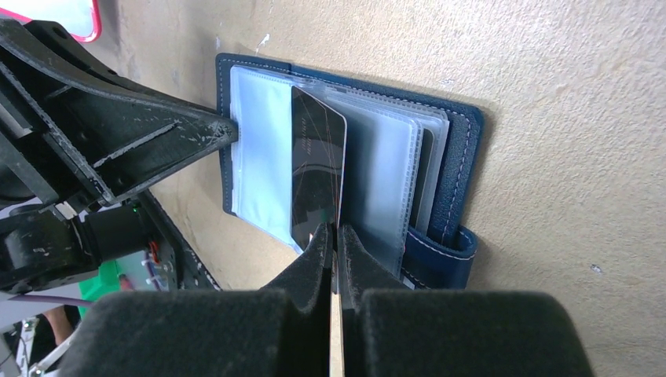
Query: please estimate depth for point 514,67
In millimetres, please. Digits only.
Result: 98
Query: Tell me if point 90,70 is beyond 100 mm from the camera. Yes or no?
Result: Yes.
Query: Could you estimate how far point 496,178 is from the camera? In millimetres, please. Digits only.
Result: 110
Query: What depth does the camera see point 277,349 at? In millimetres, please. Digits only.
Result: 33
